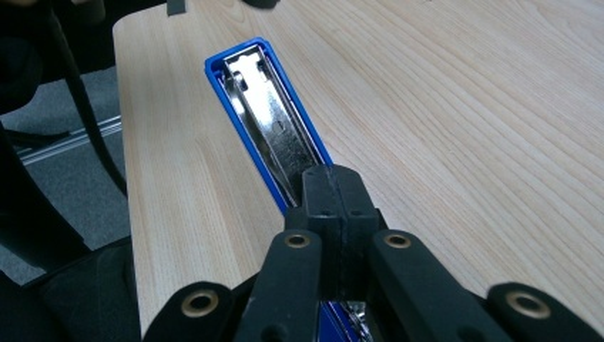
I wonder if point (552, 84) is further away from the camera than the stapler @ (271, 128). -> yes
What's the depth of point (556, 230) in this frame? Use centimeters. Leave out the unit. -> 15
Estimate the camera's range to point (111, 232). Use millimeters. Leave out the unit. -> 929
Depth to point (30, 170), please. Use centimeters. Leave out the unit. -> 112
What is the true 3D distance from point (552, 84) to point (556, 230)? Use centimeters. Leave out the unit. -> 12
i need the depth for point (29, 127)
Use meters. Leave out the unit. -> 1.27
